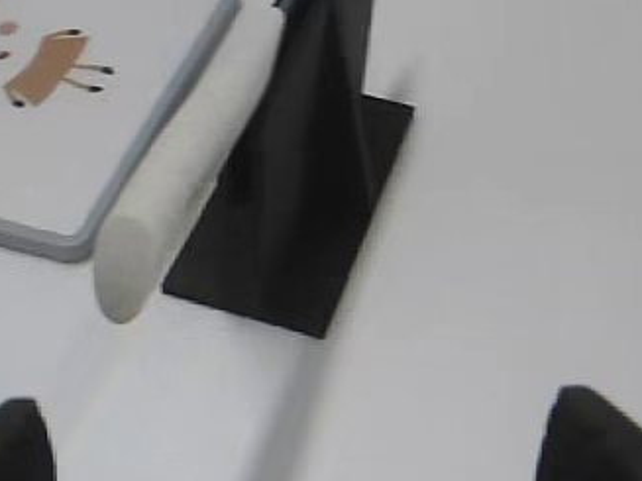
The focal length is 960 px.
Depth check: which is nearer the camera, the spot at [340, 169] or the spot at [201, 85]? the spot at [201, 85]
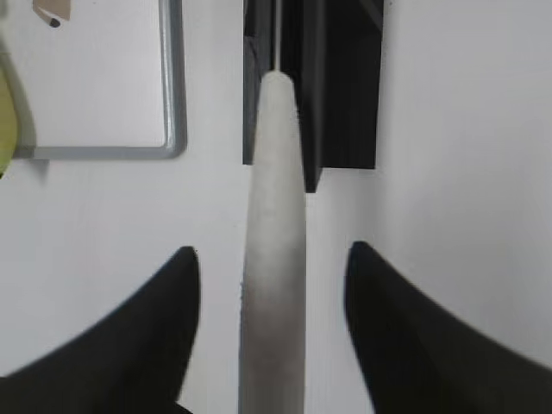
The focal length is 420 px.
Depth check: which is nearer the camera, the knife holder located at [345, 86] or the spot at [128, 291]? the knife holder located at [345, 86]
